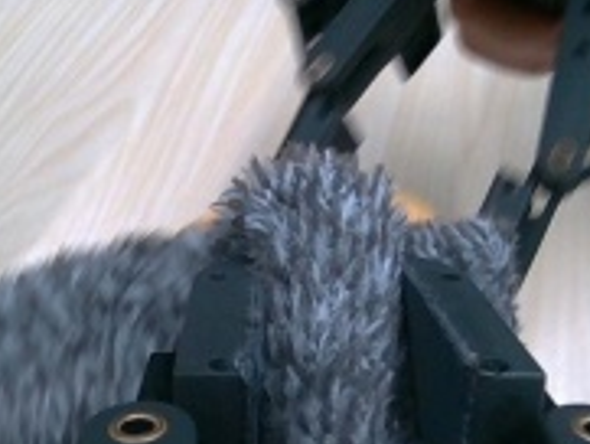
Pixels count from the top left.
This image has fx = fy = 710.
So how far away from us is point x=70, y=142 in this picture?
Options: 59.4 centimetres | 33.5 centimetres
33.5 centimetres
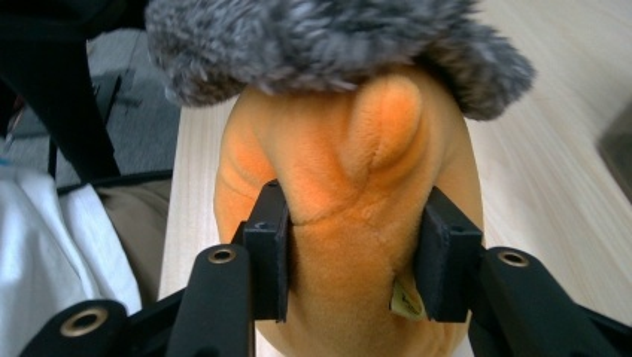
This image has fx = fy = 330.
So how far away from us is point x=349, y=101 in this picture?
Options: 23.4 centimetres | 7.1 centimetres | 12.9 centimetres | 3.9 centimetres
7.1 centimetres
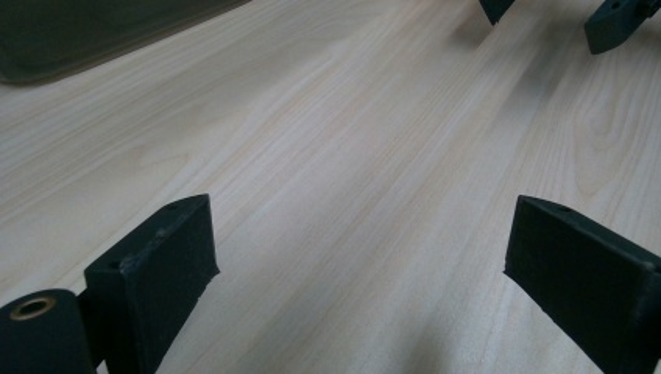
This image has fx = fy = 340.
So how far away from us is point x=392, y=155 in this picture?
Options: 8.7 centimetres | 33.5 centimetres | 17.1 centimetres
17.1 centimetres
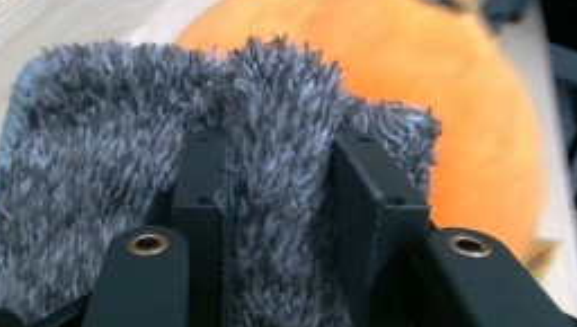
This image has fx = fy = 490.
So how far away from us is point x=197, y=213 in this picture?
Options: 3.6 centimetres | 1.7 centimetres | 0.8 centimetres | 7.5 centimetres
7.5 centimetres
